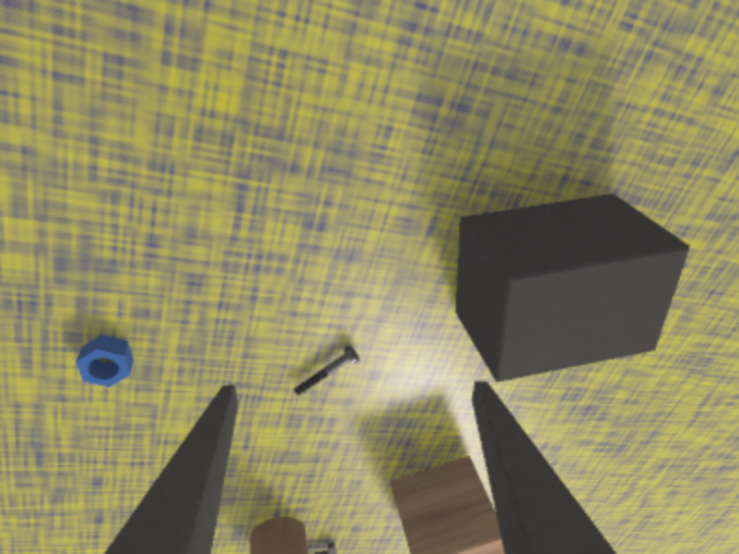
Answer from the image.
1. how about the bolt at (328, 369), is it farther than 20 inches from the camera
no
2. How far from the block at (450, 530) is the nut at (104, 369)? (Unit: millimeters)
About 168 millimeters.
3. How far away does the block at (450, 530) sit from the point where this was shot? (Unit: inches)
9.6 inches from the camera.
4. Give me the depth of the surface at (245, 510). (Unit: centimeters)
25.9 centimeters, roughly.
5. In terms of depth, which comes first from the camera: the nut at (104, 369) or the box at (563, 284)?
the box
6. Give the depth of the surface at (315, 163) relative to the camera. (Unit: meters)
About 0.167 meters from the camera.
